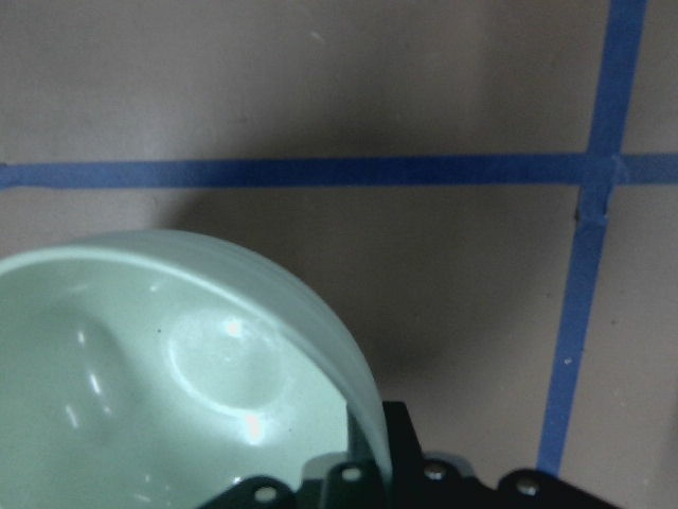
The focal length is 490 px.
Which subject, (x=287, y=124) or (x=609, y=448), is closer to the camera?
(x=287, y=124)

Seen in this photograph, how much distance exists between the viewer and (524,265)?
17.2 cm

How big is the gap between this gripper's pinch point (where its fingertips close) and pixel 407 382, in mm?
42

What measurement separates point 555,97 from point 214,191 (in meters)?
0.117

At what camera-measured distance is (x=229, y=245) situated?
0.142 m

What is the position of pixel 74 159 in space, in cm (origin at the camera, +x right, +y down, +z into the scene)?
(-9.7, -3.5, 17.9)

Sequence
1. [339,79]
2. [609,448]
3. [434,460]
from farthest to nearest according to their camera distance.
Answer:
[609,448] → [339,79] → [434,460]

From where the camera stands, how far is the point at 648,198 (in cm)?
15.8

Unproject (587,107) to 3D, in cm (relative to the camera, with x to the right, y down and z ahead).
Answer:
(7.5, -4.5, 15.0)

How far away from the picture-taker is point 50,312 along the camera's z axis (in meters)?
0.151

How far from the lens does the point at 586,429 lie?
197mm

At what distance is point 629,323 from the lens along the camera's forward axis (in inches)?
6.94

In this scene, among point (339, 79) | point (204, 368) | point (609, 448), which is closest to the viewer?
point (339, 79)

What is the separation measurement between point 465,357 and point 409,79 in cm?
10.5

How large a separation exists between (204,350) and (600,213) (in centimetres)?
14.2

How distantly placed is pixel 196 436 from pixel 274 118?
4.59 inches

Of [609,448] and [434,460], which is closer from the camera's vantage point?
[434,460]

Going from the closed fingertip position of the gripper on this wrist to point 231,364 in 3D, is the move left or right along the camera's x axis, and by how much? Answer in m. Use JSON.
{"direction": "left", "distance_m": 0.051}

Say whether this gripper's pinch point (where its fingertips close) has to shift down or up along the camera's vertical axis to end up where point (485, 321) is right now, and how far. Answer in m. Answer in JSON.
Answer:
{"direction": "up", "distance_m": 0.033}

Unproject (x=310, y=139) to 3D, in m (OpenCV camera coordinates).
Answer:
(-0.010, -0.039, 0.164)

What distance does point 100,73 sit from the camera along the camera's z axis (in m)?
0.165

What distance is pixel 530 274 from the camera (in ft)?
0.569

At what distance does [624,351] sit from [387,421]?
0.325 ft

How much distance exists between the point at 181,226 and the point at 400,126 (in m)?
0.088

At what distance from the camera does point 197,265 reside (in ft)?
0.390

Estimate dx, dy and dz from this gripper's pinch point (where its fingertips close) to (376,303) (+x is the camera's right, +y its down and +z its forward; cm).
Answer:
(0.1, -4.0, 2.5)

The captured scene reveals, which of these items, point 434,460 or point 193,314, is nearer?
point 434,460
